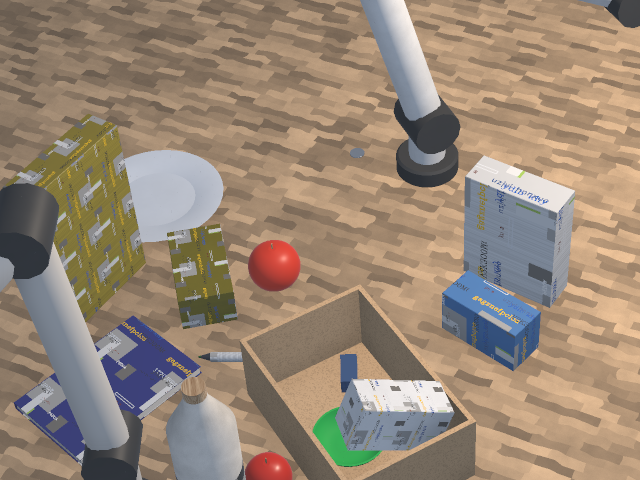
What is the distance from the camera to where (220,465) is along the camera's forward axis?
5.704 feet

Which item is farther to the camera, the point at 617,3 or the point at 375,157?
the point at 375,157

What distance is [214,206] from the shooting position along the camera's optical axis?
2354mm

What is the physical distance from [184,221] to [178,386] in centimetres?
35.3

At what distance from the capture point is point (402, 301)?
2192 mm

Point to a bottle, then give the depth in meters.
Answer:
(203, 436), 1.707 meters

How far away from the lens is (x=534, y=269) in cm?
212.7

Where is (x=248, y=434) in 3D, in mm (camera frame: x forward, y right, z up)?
(2025, -103, -280)

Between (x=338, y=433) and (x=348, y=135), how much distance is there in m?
0.665

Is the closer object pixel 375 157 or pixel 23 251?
pixel 23 251

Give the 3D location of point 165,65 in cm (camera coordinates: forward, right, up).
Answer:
(266.4, -29.3, 33.1)

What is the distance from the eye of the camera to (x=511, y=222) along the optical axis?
2.091 metres

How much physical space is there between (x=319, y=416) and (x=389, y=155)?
0.583m

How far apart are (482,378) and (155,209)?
2.135 feet

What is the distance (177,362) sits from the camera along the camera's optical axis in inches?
83.12

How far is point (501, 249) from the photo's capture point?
214.3 centimetres

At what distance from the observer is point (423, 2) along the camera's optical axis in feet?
9.048

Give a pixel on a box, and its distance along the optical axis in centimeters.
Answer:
(490, 320), 204.6 centimeters
